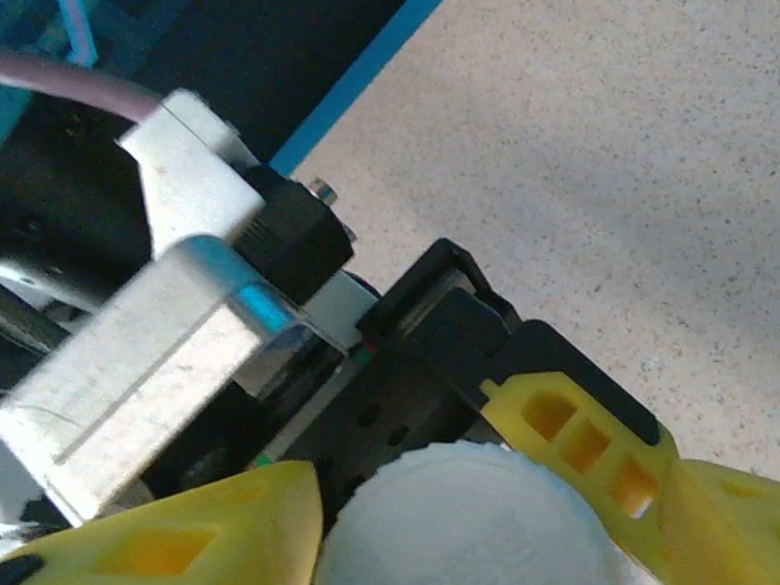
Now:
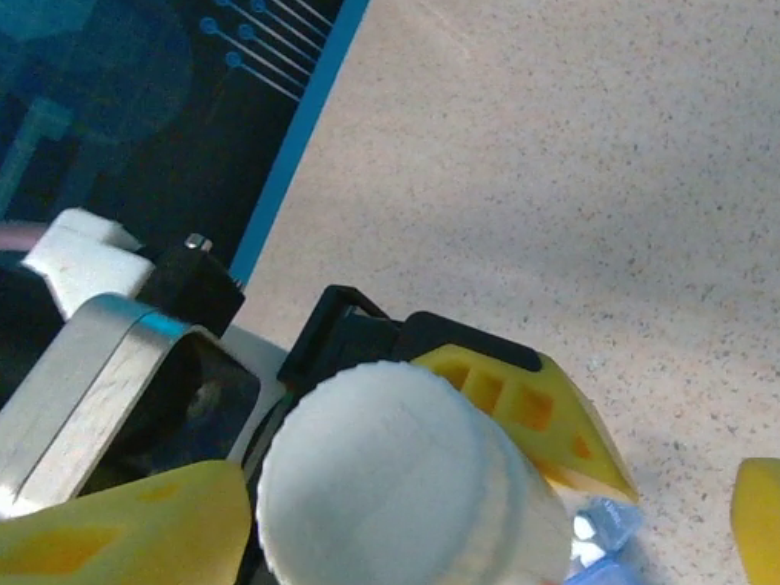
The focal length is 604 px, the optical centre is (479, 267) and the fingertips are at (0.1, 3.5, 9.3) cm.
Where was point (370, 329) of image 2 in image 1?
[476, 318]
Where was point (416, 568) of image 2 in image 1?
out of view
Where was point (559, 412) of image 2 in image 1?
[658, 501]
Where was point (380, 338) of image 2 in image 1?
[484, 333]
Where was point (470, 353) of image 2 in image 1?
[581, 393]
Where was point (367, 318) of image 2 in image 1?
[475, 301]
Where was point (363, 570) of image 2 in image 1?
out of view
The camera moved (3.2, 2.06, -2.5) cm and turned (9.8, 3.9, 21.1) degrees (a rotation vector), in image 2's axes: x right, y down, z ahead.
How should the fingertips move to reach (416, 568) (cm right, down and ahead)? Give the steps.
Same point in image 1: out of view, so can't triangulate
Depth by eye ≈ 8.5 cm
Right of the camera = (x - centre x) * depth / focal length = (416 - 479) * 8.5 / 604 = -0.9 cm
Down from the camera = (y - centre y) * depth / focal length = (568 - 267) * 8.5 / 604 = 4.2 cm
From the fingertips = (right, down, depth) - fingertips = (-0.9, 4.2, 8.5) - (0.1, 3.5, 9.3) = (-1.0, 0.7, -0.8) cm
Would the fingertips close on that exact spot? yes
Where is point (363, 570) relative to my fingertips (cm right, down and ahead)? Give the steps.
Same point in image 1: out of view, so can't triangulate
Depth by eye ≈ 8.6 cm
Right of the camera = (x - centre x) * depth / focal length = (363 - 479) * 8.6 / 604 = -1.7 cm
Down from the camera = (y - centre y) * depth / focal length = (570 - 267) * 8.6 / 604 = 4.3 cm
From the fingertips = (right, down, depth) - fingertips = (-1.7, 4.3, 8.6) - (0.1, 3.5, 9.3) = (-1.8, 0.8, -0.7) cm
Would the fingertips close on that exact spot? yes
